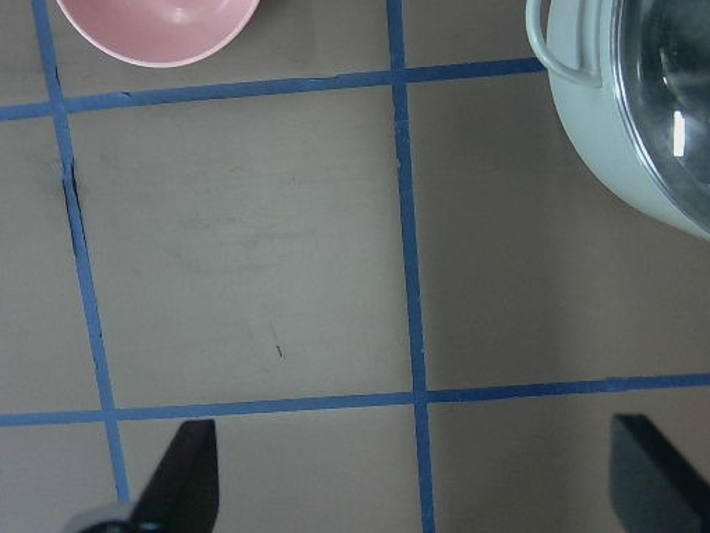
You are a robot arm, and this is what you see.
[request] In the tool frame, what is the left/right and up/down move toward the pot at [668, 50]?
(A) 17.7 cm to the right and 12.3 cm up
(B) 17.7 cm to the left and 12.3 cm down
(C) 17.7 cm to the left and 12.3 cm up
(D) 17.7 cm to the right and 12.3 cm down
[reply] A
[request] Along the approach axis, how far is the pot at [668, 50] ahead of the jaws?
(A) 164.3 cm
(B) 87.2 cm
(C) 46.3 cm
(D) 24.6 cm
[reply] D
